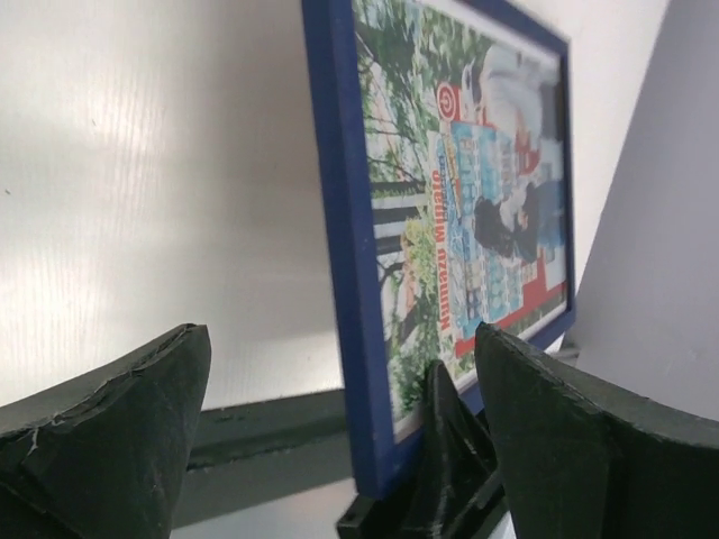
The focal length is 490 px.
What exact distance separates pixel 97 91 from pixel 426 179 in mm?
227

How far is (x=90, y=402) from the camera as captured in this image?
3.23 inches

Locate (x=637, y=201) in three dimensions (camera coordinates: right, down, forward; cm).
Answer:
(42.1, -10.3, 74.4)

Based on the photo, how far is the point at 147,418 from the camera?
0.101m

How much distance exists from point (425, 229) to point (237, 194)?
163 mm

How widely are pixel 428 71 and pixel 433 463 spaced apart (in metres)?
0.251

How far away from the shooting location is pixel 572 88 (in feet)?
2.016

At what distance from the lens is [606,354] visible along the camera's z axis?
0.802 meters

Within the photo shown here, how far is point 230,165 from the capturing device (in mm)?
382

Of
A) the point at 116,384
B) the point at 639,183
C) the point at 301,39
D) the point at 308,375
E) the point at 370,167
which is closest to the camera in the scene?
the point at 116,384

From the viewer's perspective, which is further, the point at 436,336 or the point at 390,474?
the point at 436,336

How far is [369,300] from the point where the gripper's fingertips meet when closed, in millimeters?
121

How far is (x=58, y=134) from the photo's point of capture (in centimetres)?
31.1

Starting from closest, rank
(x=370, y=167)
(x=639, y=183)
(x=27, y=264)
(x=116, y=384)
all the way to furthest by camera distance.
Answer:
(x=116, y=384)
(x=370, y=167)
(x=27, y=264)
(x=639, y=183)

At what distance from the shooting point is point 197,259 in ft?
1.277

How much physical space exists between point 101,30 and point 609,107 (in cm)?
63.2

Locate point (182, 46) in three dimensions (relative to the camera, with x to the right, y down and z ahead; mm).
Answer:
(-126, -158, 339)

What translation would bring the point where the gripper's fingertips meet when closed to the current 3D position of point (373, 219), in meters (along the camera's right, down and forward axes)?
(0.014, -0.048, 0.123)

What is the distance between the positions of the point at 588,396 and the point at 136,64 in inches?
13.68

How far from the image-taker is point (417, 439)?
1.023ft

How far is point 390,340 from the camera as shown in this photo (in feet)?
0.945

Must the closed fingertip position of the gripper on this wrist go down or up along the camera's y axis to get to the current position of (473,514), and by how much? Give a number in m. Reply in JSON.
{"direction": "down", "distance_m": 0.126}

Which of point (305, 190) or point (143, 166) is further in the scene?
point (305, 190)

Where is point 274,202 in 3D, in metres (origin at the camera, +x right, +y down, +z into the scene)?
(-0.073, -0.057, 0.412)

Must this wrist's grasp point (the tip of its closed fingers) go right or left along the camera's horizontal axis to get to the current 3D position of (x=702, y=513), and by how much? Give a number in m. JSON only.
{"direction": "right", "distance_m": 0.045}

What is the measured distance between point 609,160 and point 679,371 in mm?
330

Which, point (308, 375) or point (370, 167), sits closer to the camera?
point (370, 167)
